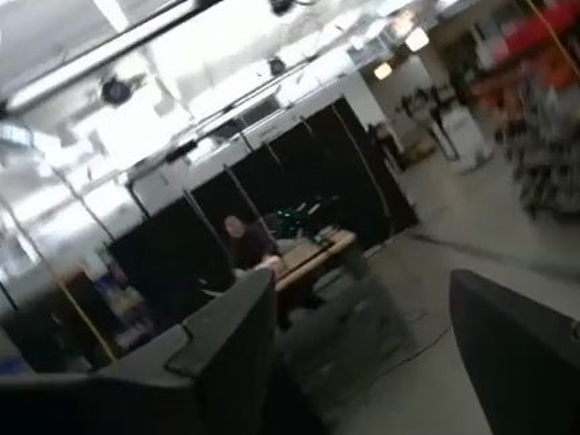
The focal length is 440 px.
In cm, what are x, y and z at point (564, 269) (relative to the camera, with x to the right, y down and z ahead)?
(176.2, 33.3, 264.1)

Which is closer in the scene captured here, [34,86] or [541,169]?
[541,169]

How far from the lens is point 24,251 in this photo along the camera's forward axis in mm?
4283

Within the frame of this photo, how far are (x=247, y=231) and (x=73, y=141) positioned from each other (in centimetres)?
223.6

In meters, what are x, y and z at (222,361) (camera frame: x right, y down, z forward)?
(-0.010, 0.022, 0.067)

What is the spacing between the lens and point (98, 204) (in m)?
4.555

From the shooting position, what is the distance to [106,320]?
12.098ft

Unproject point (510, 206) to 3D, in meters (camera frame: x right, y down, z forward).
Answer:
(2.206, -0.114, 4.162)

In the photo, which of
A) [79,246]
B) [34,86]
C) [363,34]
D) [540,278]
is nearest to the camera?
[540,278]

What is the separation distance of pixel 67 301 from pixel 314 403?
89.19 inches

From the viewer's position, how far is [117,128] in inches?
184.01

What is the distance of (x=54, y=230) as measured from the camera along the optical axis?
4.425 meters

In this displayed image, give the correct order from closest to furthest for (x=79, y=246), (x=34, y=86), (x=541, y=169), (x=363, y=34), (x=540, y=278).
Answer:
(x=540, y=278)
(x=541, y=169)
(x=34, y=86)
(x=79, y=246)
(x=363, y=34)

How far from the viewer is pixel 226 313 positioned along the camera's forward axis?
7.9 centimetres

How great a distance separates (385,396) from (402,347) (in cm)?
46.2

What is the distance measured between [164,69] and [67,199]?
5.311 ft

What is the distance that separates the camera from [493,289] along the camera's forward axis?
8.6 centimetres

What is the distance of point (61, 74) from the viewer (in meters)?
3.922

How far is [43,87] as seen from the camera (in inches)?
154.51

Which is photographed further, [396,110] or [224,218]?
[396,110]

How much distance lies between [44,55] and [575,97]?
4.141 meters

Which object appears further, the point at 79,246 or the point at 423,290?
the point at 79,246

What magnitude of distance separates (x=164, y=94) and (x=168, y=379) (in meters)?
4.993
